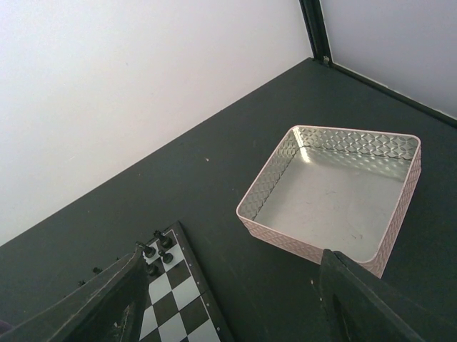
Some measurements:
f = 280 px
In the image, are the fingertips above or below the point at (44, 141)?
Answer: Below
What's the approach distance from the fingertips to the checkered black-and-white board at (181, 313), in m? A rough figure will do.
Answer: 0.15 meters
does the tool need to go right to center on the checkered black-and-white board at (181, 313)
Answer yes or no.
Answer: No
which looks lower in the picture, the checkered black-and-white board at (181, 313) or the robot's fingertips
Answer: The checkered black-and-white board at (181, 313)
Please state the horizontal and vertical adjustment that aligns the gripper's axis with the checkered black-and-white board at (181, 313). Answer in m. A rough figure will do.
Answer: Left by 0.06 meters; down by 0.23 meters
